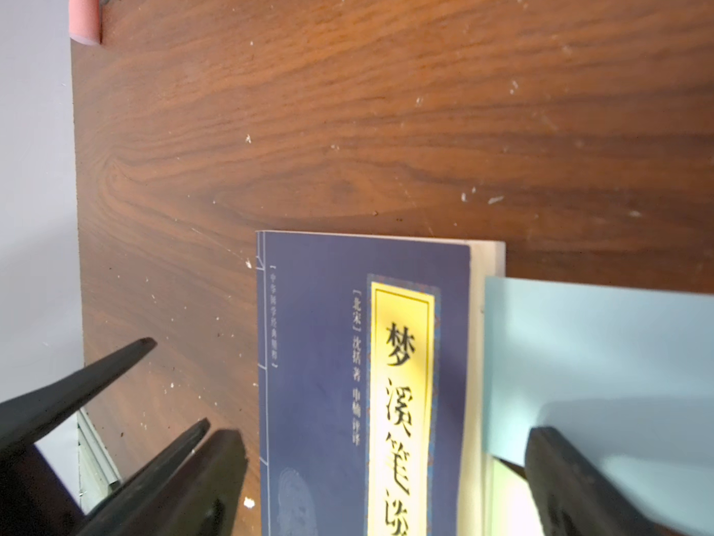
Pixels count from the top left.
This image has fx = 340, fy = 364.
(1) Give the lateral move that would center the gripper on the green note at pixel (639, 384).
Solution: Right: 6.8 centimetres.
